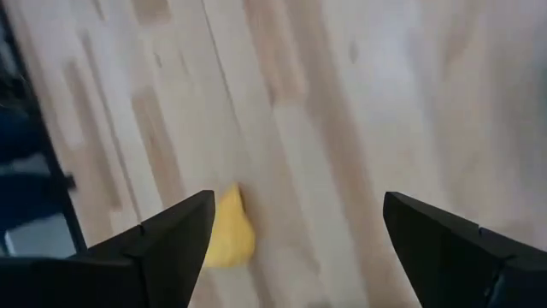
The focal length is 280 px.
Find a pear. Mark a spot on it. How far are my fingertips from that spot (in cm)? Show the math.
Where the fingertips would meet: at (300, 203), depth ≈ 10.9 cm
Pear: at (229, 231), depth ≈ 30.4 cm
Forward = object depth − fingertip depth = 30.4 − 10.9 = 19.5 cm
Right of the fingertips ≈ -5.9 cm
Down from the fingertips ≈ 6.4 cm
Distance = √(forward² + right² + down²) = √(19.5² + (-5.9)² + 6.4²) = 21.4 cm
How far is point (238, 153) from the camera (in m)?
0.340
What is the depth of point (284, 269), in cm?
33.7
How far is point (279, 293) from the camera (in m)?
0.340
